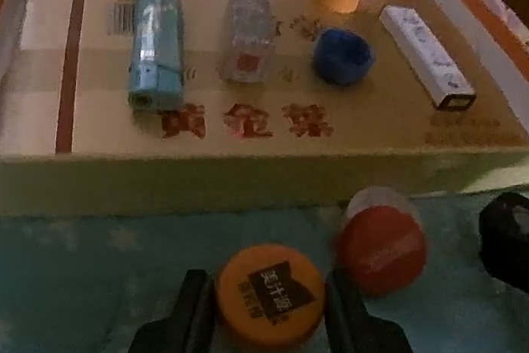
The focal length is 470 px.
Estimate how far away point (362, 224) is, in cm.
15.4
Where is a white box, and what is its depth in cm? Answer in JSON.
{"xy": [429, 57], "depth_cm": 24.9}
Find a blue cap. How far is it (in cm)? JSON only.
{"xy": [342, 57], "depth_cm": 22.8}
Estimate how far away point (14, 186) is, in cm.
12.7
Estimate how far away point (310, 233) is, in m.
0.170
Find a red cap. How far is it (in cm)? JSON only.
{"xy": [384, 251], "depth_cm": 14.9}
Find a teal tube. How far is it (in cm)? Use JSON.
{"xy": [159, 46], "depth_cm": 19.3}
